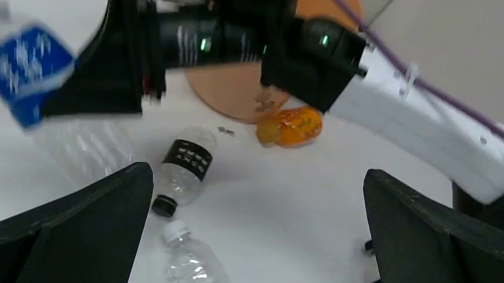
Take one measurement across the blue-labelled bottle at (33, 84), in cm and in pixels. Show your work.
True span ≈ 6.5 cm
Endpoints: (6, 104), (73, 56)
Span in the image = sqrt((73 - 6)^2 + (104 - 56)^2) = 82 px
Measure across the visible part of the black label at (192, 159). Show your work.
True span ≈ 5.9 cm
Endpoints: (169, 149), (208, 166)
Span in the image = sqrt((208 - 169)^2 + (166 - 149)^2) = 43 px
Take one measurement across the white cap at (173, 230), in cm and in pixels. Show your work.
True span ≈ 3.2 cm
Endpoints: (162, 236), (185, 224)
Span in the image = sqrt((185 - 162)^2 + (236 - 224)^2) = 26 px
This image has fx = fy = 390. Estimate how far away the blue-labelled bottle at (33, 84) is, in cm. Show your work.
Distance from the camera = focal length * true span / span in the image = 390 * 6.5 / 82 = 30.9 cm
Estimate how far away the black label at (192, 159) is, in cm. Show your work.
Distance from the camera = focal length * true span / span in the image = 390 * 5.9 / 43 = 53.5 cm
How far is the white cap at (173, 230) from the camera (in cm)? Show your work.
Distance from the camera = focal length * true span / span in the image = 390 * 3.2 / 26 = 48.0 cm
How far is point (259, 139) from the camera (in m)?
0.694
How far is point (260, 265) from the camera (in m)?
0.567
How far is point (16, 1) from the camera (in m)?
0.605
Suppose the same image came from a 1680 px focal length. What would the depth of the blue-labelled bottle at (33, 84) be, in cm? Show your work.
Distance from the camera = focal length * true span / span in the image = 1680 * 6.5 / 82 = 133.2 cm
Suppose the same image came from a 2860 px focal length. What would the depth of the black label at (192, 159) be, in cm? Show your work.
Distance from the camera = focal length * true span / span in the image = 2860 * 5.9 / 43 = 392.4 cm
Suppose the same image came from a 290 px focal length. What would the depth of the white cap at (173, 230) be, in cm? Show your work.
Distance from the camera = focal length * true span / span in the image = 290 * 3.2 / 26 = 35.7 cm
